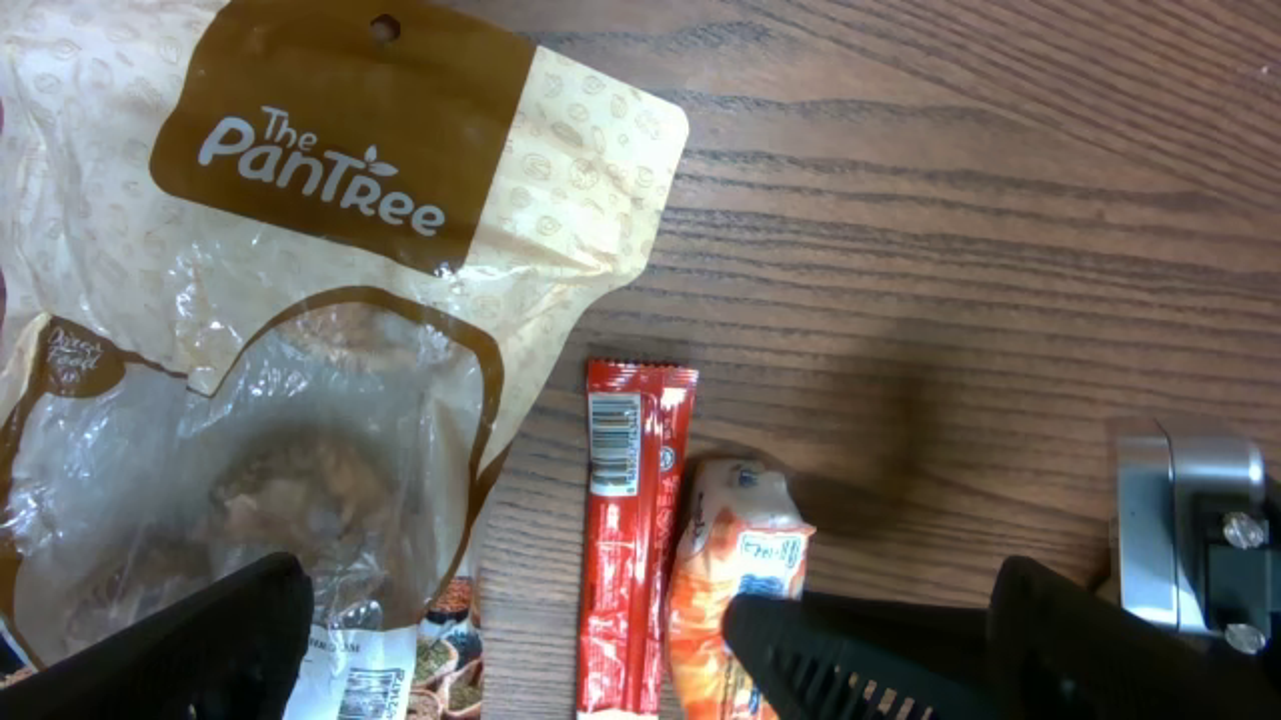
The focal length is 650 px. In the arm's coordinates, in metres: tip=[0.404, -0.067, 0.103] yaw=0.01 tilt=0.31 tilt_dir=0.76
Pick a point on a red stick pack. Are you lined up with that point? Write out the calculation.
Red stick pack: pixel (637, 393)
Going straight down, the gripper lands at: (556, 386)
Error right in the image ~ 0.023 m
Error up in the image ~ 0.000 m
Image right, in the arm's axes = (cos(yaw), sin(yaw)) = (cos(0.01), sin(0.01)) = (1.000, 0.010)
Image up, in the arm's axes = (-sin(yaw), cos(yaw)) = (-0.010, 1.000)
Move = error right * image right + error up * image up = 0.023 * (1.000, 0.010) + 0.000 * (-0.010, 1.000) = (0.023, 0.000) m
Goal = tip + move = (0.404, -0.067) + (0.023, 0.000) = (0.427, -0.067) m
Length of the move = sqrt(0.023**2 + 0.000**2) = 0.023 m
Lined up (within 0.02 m)? 0.023 >= 0.02, so no
